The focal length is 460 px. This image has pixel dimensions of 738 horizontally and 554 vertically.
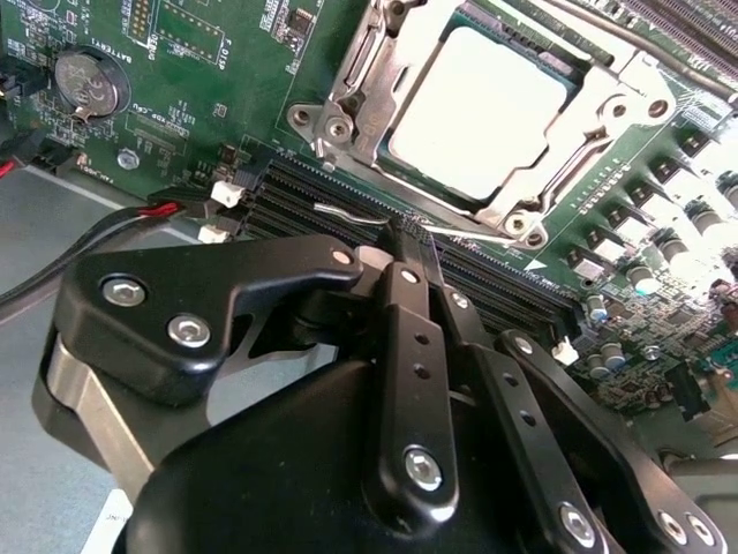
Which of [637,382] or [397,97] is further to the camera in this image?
[637,382]

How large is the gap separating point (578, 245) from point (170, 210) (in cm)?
14.5

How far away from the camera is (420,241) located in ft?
0.480

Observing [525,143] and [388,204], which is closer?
[525,143]

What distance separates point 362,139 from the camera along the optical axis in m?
0.144

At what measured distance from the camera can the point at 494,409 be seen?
8.5cm

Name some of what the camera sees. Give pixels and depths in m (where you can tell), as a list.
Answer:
- cpu cover (381, 69): 0.131 m
- thin wire locking lever (348, 216)
- coin battery (87, 79): 0.144 m
- green motherboard (185, 104): 0.152 m

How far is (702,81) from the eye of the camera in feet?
0.422

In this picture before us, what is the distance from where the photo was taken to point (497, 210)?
0.511ft

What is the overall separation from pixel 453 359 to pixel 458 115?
7.3 cm

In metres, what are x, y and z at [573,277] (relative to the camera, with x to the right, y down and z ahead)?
(0.081, 0.001, 0.179)

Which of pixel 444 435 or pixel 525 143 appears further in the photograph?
pixel 525 143

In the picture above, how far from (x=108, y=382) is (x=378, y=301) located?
0.060 m

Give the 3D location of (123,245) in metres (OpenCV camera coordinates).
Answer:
(-0.072, -0.009, 0.135)

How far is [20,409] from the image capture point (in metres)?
0.119

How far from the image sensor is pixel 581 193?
6.12 inches

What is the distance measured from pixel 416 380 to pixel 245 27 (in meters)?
0.116

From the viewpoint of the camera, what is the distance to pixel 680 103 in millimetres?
133
